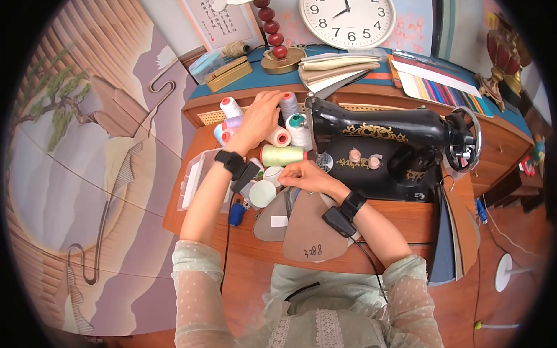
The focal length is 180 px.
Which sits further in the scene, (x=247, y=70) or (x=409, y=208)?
(x=247, y=70)

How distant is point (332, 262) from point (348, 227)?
8.2 centimetres

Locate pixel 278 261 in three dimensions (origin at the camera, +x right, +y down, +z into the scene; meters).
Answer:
(0.000, 0.190, 0.364)

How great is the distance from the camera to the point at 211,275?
8.81 inches

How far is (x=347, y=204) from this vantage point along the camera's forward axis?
0.327 meters

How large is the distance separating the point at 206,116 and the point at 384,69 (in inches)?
25.35

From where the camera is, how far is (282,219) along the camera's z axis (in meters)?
0.402

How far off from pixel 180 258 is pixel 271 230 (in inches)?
8.66

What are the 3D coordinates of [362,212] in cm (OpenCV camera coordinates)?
(15.6, 7.1, 30.7)

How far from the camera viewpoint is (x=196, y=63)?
1.891 ft

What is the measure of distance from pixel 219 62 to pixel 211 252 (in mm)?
726

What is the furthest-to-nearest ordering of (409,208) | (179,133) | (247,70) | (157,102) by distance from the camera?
(179,133) → (157,102) → (247,70) → (409,208)

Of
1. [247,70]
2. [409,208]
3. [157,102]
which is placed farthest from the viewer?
[157,102]

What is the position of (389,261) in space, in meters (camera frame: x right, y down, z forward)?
(0.202, 0.158, 0.254)

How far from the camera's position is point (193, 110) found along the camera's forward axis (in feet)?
2.017

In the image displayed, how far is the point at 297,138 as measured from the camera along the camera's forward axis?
16.74 inches

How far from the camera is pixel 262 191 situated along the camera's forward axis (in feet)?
1.365

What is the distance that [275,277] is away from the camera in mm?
567

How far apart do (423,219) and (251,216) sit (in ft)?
1.344

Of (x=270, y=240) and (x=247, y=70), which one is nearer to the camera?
(x=270, y=240)

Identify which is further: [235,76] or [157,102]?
[157,102]

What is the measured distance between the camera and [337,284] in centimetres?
51.8

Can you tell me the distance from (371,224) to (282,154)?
0.821 feet
